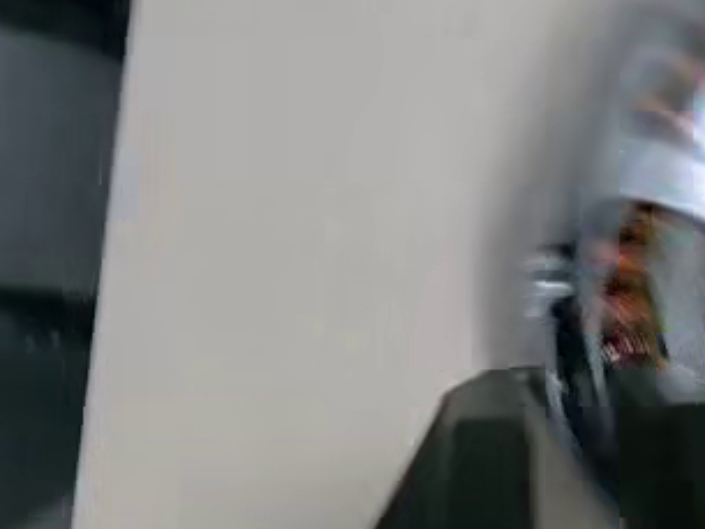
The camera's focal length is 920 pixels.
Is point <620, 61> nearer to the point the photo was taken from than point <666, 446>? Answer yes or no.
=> no
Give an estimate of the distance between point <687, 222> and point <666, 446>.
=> 58 mm
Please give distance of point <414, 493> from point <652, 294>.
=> 65 mm
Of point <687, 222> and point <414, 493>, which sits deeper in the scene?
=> point <687, 222>
